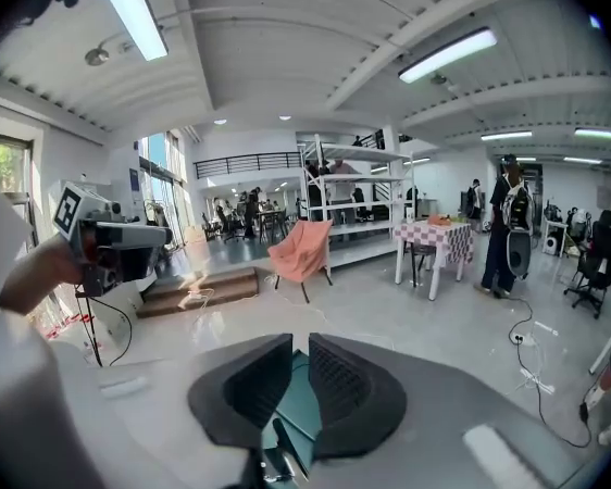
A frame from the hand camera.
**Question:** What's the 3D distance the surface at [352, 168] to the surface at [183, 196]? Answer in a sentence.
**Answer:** A straight line from the surface at [352, 168] to the surface at [183, 196] would be 18.9 ft long.

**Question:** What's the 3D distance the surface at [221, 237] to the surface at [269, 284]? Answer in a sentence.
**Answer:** A straight line from the surface at [221, 237] to the surface at [269, 284] would be 12.2 ft long.

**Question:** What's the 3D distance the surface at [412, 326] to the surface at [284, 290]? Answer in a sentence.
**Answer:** A straight line from the surface at [412, 326] to the surface at [284, 290] would be 5.2 ft long.

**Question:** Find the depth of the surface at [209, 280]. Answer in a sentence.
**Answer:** The z-distance from the camera to the surface at [209, 280] is 7.2 ft.

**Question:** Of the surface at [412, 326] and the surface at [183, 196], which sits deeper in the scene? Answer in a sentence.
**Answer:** Ranking the surface at [412, 326] and the surface at [183, 196] by depth, the farther comes out as the surface at [183, 196].

